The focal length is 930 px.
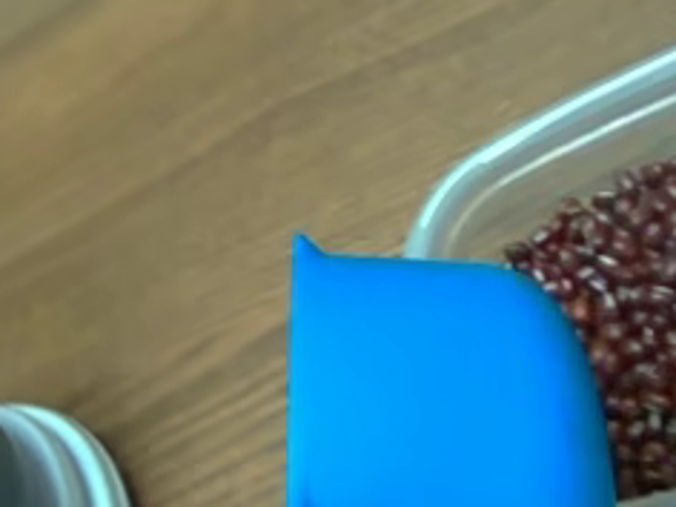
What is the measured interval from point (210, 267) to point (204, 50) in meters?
0.13

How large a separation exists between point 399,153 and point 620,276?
14.2 cm

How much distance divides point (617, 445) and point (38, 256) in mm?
321

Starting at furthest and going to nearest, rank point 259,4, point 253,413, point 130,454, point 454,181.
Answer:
point 259,4
point 130,454
point 253,413
point 454,181

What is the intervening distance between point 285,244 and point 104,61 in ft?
0.63

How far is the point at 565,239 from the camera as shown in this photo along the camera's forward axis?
0.876 feet

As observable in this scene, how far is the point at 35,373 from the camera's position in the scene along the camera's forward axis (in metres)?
0.43

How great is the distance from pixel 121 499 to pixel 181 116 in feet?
0.62

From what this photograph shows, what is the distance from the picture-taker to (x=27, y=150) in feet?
1.67

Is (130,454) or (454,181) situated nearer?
(454,181)

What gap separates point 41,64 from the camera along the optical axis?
0.54 m

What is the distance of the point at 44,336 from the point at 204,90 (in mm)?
141

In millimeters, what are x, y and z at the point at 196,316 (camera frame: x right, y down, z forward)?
(-60, 27, 393)

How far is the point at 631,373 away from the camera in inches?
9.39

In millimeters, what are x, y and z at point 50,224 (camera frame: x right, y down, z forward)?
(-147, -15, 471)

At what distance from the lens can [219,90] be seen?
0.45m

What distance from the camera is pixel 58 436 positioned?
1.211 ft

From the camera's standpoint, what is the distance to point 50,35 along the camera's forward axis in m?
0.55

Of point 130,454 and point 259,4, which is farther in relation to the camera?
point 259,4

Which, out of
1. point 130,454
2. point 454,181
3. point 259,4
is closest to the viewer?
point 454,181

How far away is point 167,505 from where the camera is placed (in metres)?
0.36

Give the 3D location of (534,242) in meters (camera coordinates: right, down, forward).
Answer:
(0.058, -0.003, 0.274)
